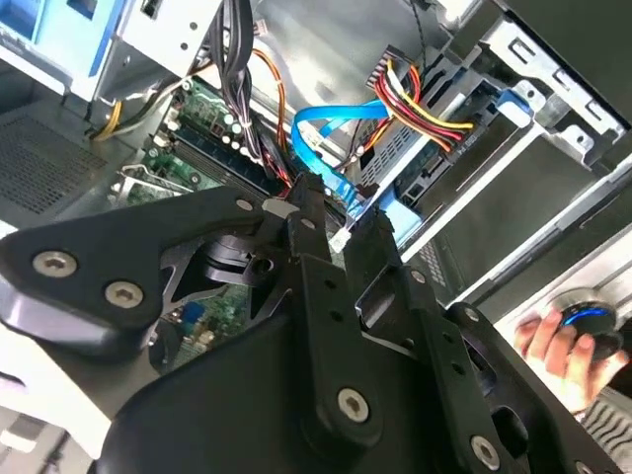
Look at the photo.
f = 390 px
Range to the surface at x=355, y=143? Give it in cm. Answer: The surface at x=355, y=143 sits about 29.9cm away.
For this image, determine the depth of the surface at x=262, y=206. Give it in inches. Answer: The surface at x=262, y=206 sits about 4.5in away.
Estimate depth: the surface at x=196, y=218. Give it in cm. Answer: That's 9.4cm.
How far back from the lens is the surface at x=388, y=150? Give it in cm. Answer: It's roughly 24.3cm from the lens.
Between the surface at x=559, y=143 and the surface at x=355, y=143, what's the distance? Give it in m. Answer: Somewhere around 0.135m.
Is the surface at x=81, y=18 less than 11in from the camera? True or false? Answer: true
